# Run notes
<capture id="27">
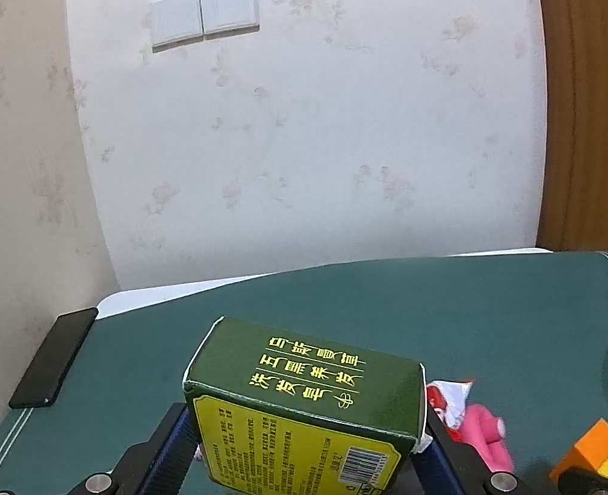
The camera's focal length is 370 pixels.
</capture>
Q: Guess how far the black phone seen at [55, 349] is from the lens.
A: Its depth is about 36.2 centimetres.
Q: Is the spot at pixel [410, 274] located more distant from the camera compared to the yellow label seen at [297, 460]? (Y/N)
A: Y.
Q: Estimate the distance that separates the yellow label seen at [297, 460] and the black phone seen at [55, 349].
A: Around 40.1 centimetres, point to point.
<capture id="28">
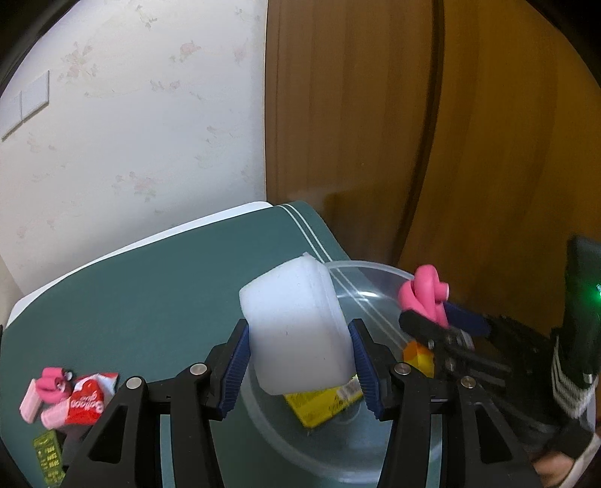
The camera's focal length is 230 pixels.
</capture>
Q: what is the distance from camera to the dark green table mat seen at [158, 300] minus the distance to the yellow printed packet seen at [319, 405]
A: Looks like 8.6 centimetres.
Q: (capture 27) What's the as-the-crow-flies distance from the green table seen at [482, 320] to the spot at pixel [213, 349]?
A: It's about 28.9 centimetres.
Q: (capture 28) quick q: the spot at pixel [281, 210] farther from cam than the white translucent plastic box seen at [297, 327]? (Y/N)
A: Y.
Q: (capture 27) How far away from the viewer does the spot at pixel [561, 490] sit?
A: About 11.8 centimetres.
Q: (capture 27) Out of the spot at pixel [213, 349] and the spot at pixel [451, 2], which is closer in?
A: It looks like the spot at pixel [213, 349] is nearer.
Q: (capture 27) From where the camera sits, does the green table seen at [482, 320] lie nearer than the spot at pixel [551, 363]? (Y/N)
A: N.
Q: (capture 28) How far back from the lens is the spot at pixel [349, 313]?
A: 25.1 centimetres.
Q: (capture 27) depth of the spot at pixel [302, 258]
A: It's roughly 64.5 centimetres from the lens.
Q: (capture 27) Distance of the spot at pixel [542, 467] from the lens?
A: It's roughly 18.4 centimetres from the lens.
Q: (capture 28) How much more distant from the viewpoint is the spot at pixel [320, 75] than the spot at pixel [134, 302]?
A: The gap is 4.0 centimetres.
